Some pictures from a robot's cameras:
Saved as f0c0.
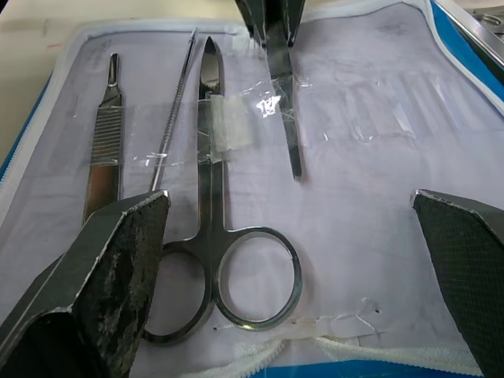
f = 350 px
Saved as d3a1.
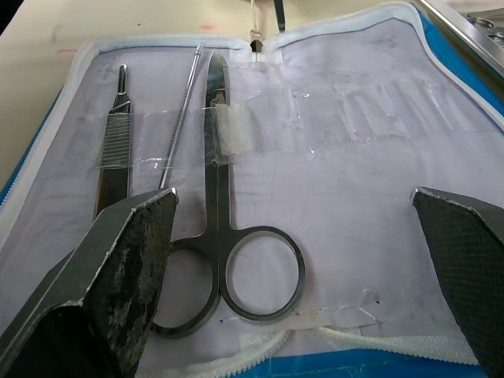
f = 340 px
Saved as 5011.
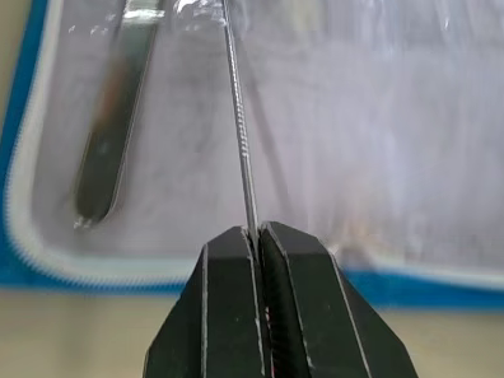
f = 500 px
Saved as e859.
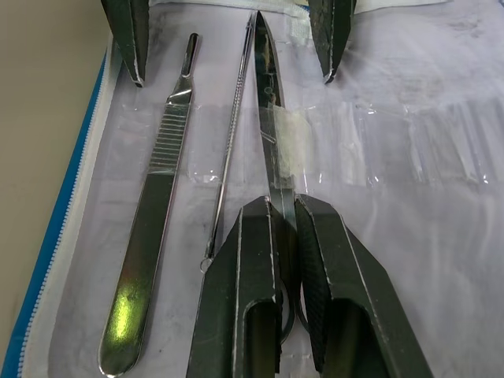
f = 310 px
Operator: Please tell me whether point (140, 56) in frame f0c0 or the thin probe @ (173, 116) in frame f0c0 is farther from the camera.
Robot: point (140, 56) in frame f0c0
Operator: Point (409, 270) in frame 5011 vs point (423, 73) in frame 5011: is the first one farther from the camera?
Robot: no
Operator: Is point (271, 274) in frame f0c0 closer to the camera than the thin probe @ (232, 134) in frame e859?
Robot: yes
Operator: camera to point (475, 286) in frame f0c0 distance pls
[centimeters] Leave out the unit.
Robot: 7.0
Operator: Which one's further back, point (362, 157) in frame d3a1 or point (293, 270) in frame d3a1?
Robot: point (362, 157) in frame d3a1
